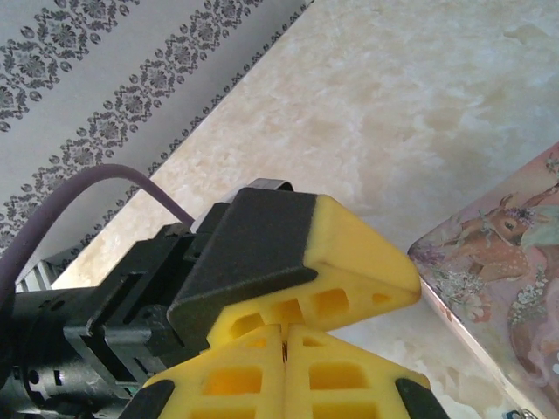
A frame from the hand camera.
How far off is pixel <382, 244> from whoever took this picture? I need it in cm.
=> 10.3 cm
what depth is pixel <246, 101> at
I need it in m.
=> 0.561 m
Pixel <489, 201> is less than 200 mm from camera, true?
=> No
